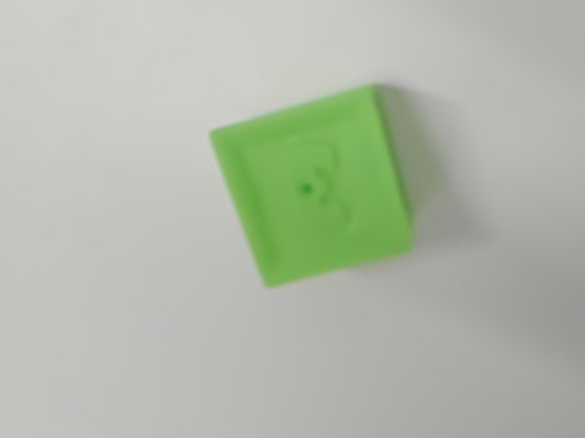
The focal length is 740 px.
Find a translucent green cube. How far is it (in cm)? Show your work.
Pixel: (310, 169)
Opposite edges: (293, 108), (338, 266)
Size in the image = √((338 − 293)² + (266 − 108)²) = 164 px
Physical size ≈ 5.4 cm
Distance from the camera = focal length × physical size / size in the image = 740 × 5.4 / 164 = 24.4 cm
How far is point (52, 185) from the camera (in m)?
0.30
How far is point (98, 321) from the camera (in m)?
0.32
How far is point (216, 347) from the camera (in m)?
0.32
